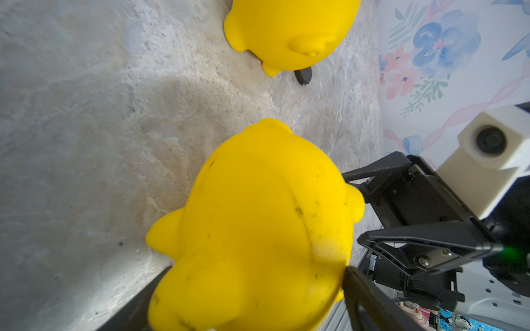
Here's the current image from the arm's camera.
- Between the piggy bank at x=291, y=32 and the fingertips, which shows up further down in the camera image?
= the fingertips
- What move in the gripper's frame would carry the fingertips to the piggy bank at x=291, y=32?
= right 2.2 centimetres, then up 11.0 centimetres, then forward 9.6 centimetres
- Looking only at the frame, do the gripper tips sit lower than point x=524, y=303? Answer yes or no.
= no
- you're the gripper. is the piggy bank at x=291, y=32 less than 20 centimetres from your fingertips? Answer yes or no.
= yes
